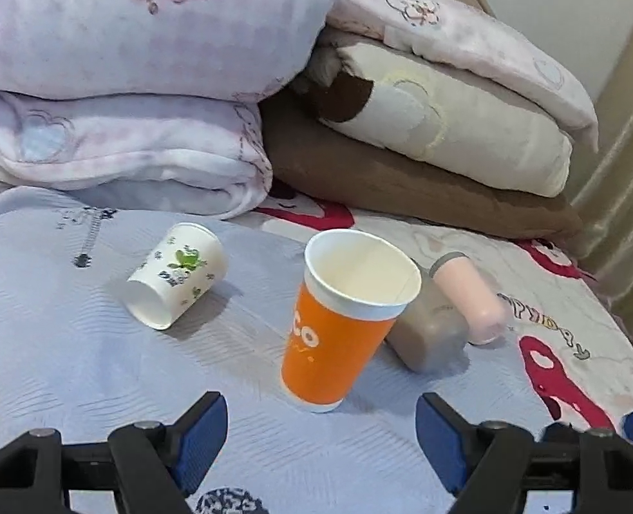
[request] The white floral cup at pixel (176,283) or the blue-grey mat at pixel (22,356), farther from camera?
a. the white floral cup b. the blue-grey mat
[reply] a.
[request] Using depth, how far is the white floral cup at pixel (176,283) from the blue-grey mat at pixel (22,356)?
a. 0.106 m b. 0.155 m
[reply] b.
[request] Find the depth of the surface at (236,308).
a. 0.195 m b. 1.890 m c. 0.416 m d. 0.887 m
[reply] c.
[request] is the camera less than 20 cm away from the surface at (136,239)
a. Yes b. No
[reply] b.
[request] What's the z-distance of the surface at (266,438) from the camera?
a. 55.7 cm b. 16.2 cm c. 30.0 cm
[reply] c.
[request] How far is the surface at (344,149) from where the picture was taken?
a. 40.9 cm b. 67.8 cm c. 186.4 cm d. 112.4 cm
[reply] b.
